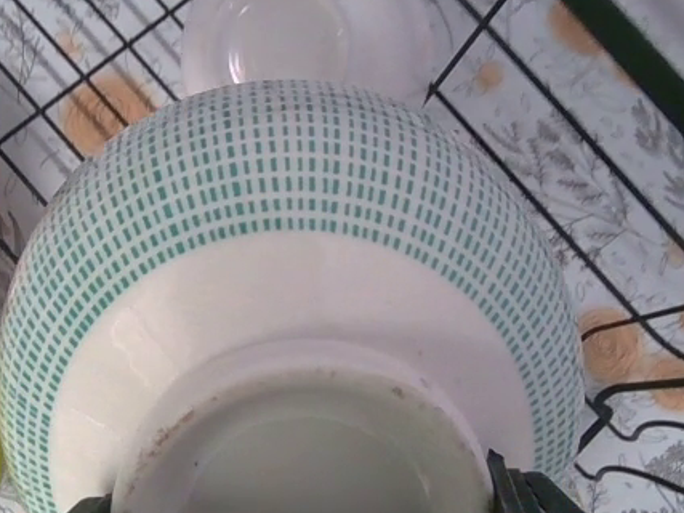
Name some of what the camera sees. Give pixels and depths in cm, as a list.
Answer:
- mint bowl [281,220]: 9.5 cm

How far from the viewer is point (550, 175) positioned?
38.2 centimetres

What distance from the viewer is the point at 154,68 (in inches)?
13.78

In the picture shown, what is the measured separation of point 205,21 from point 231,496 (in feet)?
0.776

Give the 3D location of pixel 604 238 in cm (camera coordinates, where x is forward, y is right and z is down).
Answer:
(38.1, 13.8, -0.9)

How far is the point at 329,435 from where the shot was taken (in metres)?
0.083

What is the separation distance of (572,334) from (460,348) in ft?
0.112

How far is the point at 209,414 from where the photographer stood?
80 mm

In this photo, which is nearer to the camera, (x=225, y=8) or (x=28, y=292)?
(x=28, y=292)

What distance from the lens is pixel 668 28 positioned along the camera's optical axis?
41.0cm

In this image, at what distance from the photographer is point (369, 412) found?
82 millimetres

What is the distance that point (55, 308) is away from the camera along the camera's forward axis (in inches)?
3.87

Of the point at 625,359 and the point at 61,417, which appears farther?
the point at 625,359

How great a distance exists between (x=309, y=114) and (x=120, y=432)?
5.5cm

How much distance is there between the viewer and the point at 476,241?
105mm

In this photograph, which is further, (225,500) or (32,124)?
(32,124)

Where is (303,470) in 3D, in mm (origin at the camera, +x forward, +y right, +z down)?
(84, -5, 26)

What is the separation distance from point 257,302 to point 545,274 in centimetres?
5.2
